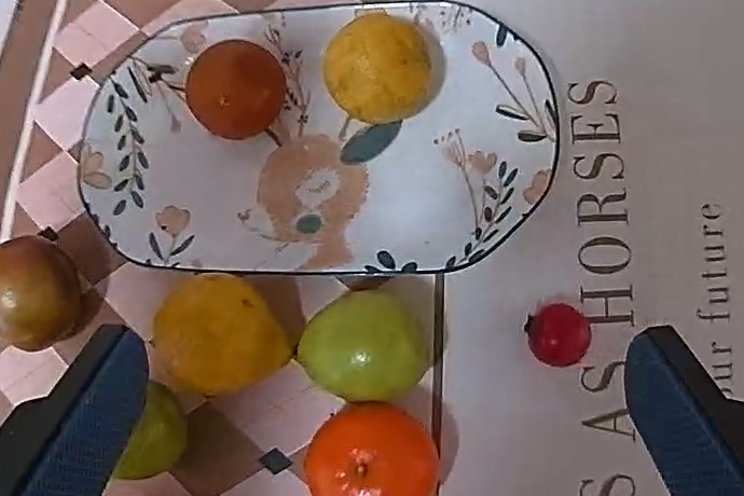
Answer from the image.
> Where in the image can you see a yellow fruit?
x=376, y=64
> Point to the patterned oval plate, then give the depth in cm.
x=454, y=173, 35.9 centimetres
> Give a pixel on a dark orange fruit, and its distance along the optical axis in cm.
x=235, y=87, 34.3 centimetres
